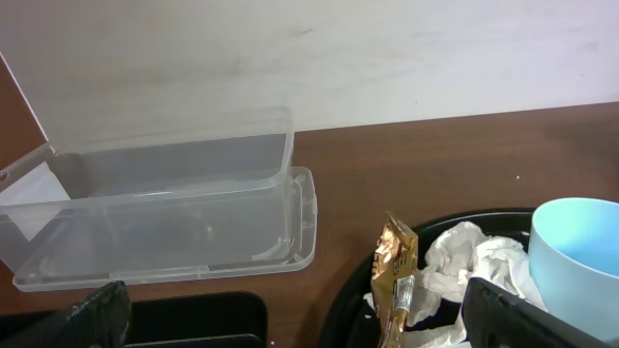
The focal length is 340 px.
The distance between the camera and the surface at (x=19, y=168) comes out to 37.8 centimetres.
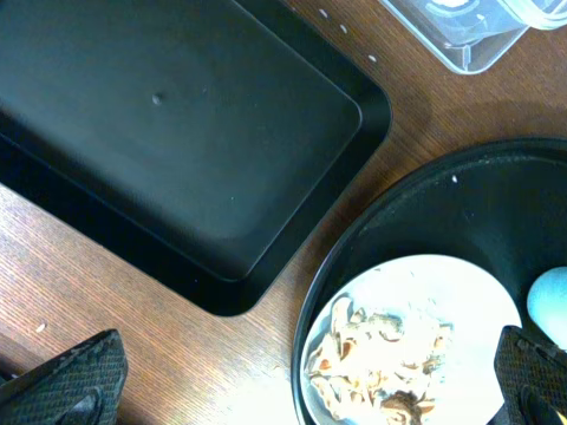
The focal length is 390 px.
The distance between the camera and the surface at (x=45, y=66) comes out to 26.7 centimetres.
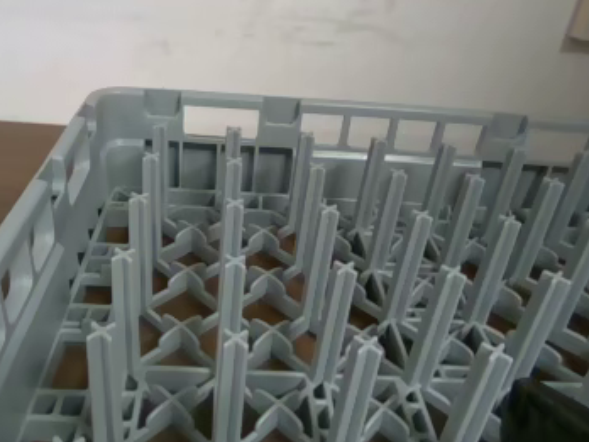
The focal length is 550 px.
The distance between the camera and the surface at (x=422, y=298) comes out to 38.3 centimetres.
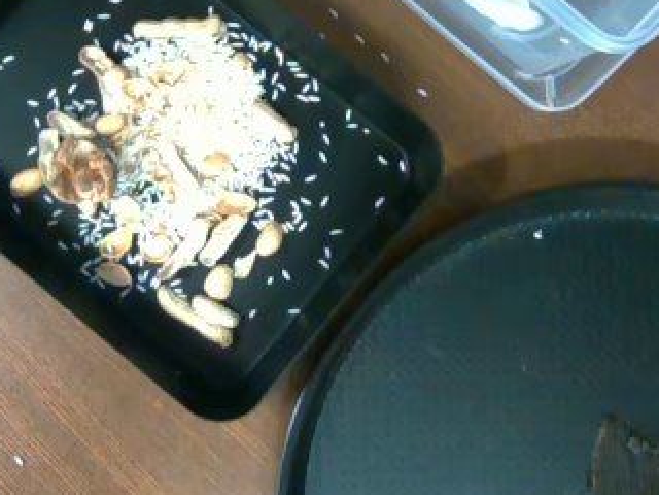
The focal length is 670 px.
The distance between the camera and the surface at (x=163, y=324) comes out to 37.1 centimetres.
